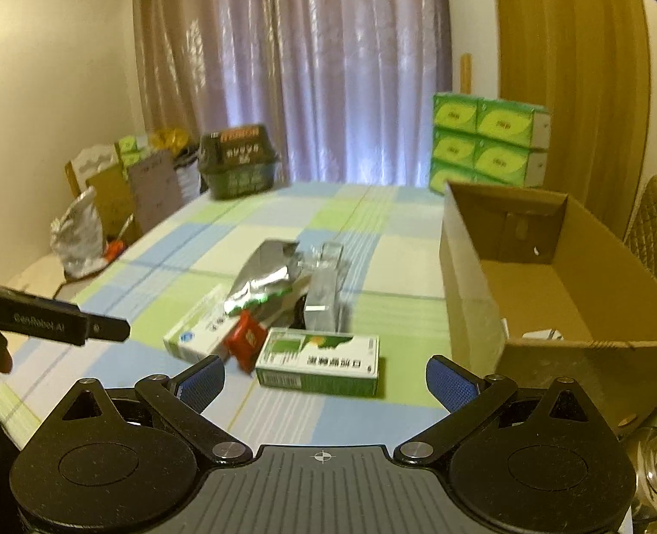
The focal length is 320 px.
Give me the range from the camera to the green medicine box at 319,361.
Its depth is about 29.0 centimetres.
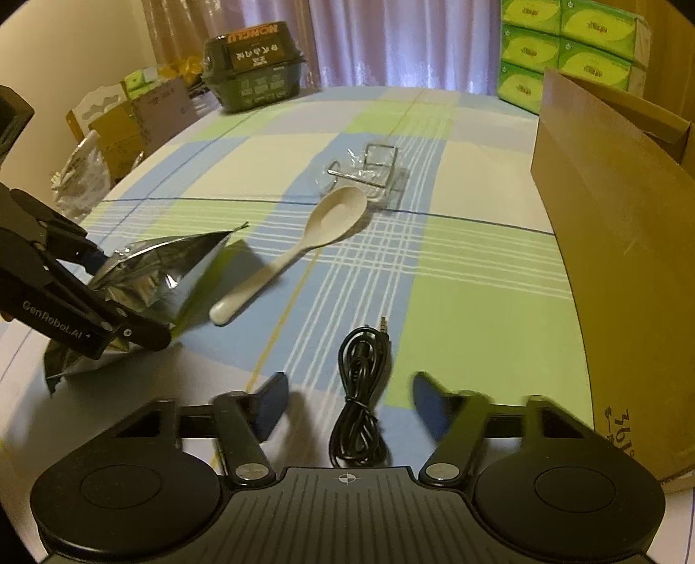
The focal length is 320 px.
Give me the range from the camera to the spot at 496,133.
Its depth is about 38.1 centimetres.
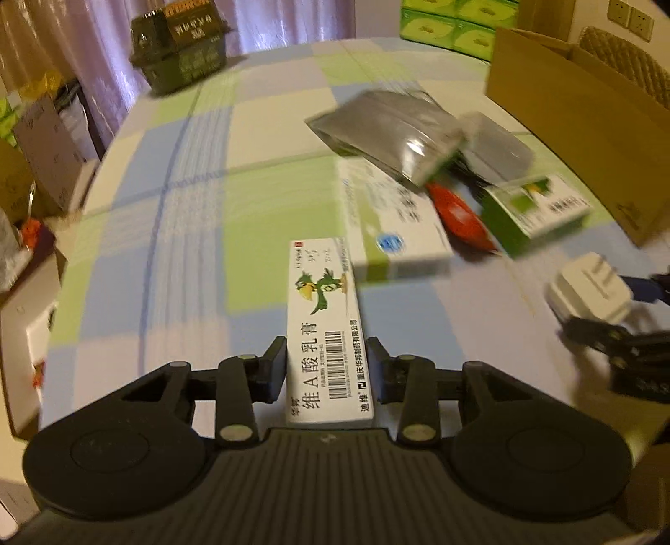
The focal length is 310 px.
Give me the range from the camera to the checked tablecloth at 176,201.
Its depth is about 28.7 centimetres.
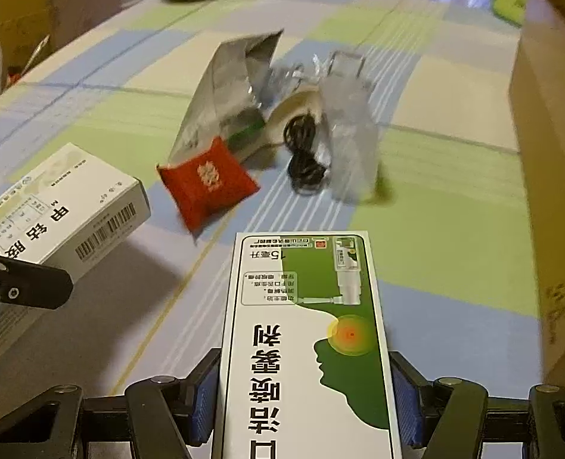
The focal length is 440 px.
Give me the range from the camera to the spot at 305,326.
Its depth is about 13.2 centimetres.
